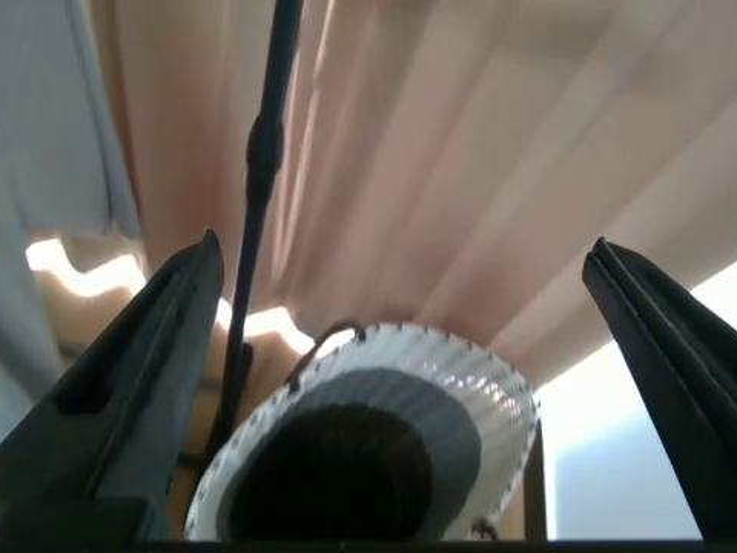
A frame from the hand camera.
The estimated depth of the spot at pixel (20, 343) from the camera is 21 in.
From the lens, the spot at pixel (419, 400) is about 37 in away.
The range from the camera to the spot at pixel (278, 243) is 41 in.
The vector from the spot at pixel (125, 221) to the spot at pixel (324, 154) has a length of 14 in.
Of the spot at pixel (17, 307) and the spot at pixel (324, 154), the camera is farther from the spot at pixel (324, 154).
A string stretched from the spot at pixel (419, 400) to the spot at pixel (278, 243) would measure 17 in.
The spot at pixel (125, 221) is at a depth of 32 in.
